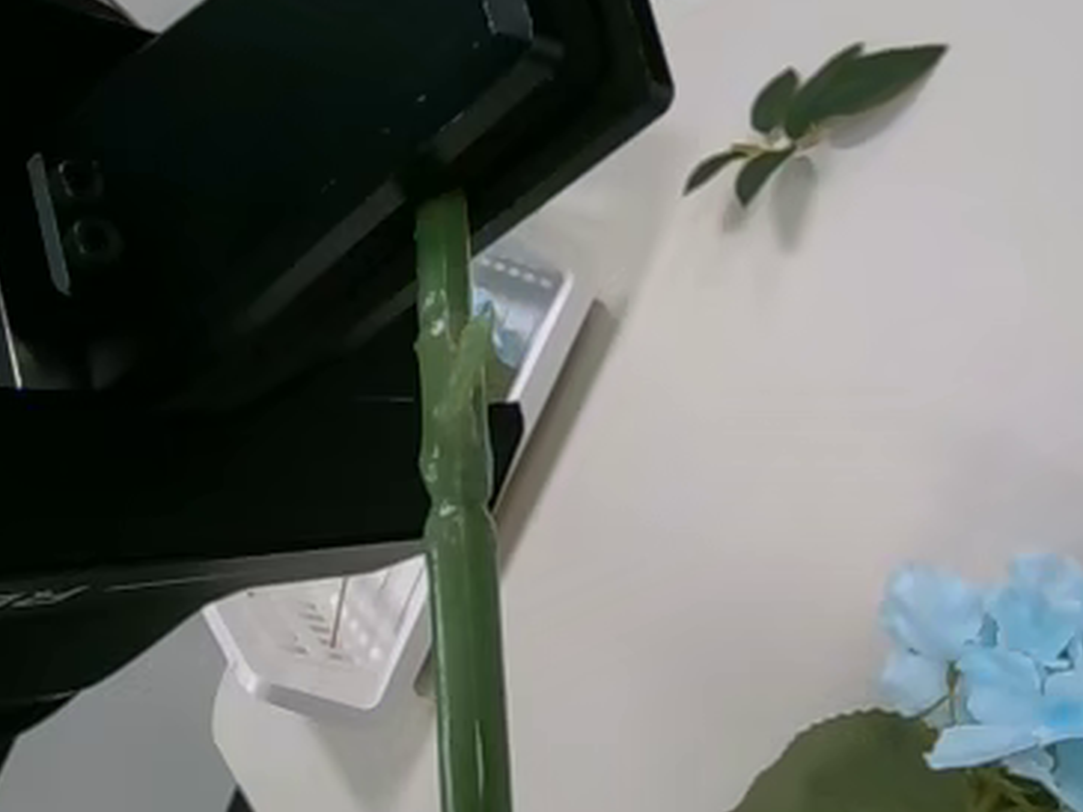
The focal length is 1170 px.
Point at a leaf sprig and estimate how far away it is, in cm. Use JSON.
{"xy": [816, 93], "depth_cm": 65.3}
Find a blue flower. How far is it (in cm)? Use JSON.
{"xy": [1051, 730], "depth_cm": 35.7}
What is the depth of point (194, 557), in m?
0.125
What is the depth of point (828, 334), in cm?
60.4
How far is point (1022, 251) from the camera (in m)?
0.518
